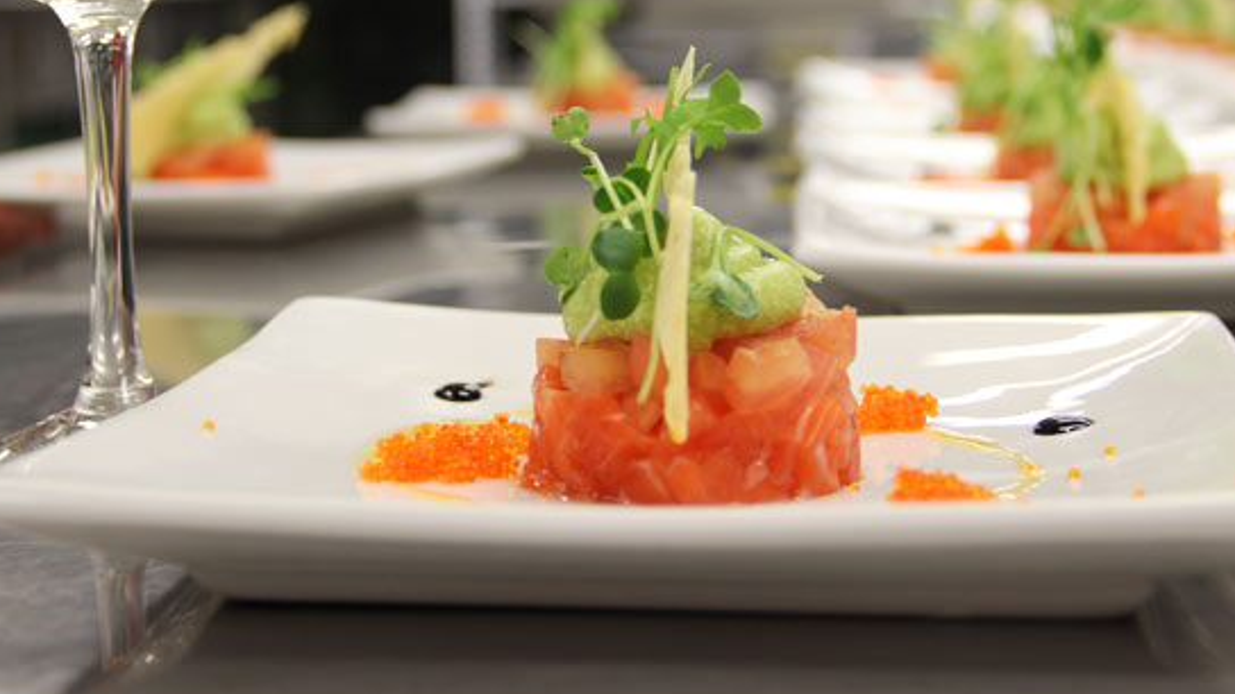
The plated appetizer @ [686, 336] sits 52.5 centimetres from the camera.
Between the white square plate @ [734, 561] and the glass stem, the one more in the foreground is the white square plate.
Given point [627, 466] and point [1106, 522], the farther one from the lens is point [627, 466].
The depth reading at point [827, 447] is 52.8 centimetres.
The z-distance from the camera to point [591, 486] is 52.7 centimetres.
